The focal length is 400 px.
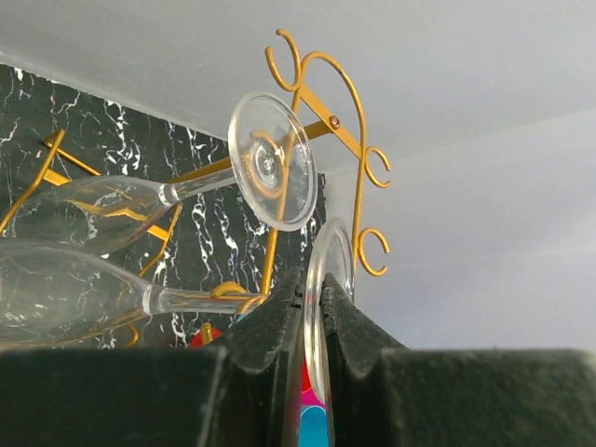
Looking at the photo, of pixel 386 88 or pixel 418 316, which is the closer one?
pixel 386 88

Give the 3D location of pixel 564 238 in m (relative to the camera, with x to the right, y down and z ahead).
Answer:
(0.484, 0.028, 0.700)

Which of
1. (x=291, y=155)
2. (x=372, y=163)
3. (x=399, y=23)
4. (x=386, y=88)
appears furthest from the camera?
(x=372, y=163)

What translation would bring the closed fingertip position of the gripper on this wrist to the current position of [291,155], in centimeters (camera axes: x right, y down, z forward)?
(-0.8, -5.2, 4.4)

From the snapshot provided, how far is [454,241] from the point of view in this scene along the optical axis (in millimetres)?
812

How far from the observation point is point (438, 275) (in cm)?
82.5

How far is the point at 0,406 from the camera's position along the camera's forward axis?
32mm

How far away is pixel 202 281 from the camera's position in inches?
23.28

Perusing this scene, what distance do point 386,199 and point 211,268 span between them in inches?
18.11

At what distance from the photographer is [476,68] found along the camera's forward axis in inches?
21.87

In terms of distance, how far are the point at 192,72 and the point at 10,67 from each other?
185 millimetres

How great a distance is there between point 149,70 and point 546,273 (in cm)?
72.5

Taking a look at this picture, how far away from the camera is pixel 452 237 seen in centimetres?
81.6

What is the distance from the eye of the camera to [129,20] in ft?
1.331

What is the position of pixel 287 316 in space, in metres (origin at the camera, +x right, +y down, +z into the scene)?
(-0.002, 0.022, 0.096)

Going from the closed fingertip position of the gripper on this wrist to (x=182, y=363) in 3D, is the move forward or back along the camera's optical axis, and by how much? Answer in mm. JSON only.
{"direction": "back", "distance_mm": 116}

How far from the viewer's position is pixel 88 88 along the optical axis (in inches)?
19.53

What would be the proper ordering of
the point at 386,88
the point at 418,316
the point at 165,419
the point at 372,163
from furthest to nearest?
the point at 372,163 → the point at 418,316 → the point at 386,88 → the point at 165,419

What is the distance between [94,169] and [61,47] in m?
0.132

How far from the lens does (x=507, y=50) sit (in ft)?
1.705

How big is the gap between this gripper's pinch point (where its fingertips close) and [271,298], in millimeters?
42

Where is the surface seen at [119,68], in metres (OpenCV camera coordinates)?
(-0.206, -0.180, 0.475)

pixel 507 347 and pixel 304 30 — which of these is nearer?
pixel 304 30

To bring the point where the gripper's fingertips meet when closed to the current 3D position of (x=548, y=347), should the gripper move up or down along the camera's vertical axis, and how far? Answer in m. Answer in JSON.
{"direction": "down", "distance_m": 0.206}

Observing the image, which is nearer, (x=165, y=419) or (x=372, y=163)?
(x=165, y=419)

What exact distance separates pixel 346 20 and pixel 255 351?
0.444 m

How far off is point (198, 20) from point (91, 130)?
191mm
